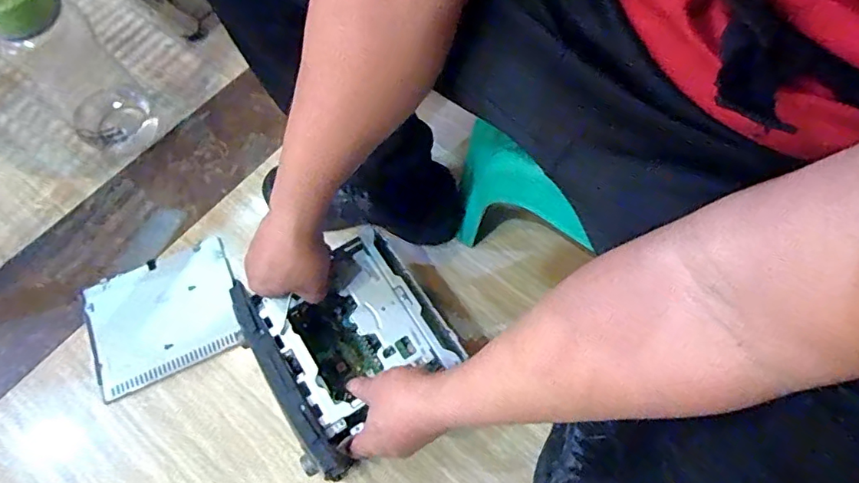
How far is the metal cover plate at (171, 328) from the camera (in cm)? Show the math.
Opposite edges: (91, 346), (233, 284)
Actual size ≈ 19.4 cm
Apparent size = √((233 − 91)² + (346 − 284)²) = 155 px
Focal length ≈ 510 px
Distance from the camera = focal length × actual size / apparent size = 510 × 19.4 / 155 = 63.8 cm
